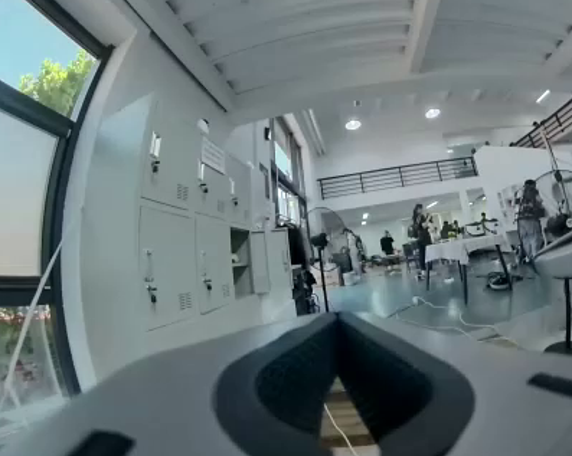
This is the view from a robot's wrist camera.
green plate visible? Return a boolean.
false
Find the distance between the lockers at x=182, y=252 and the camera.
0.88 m
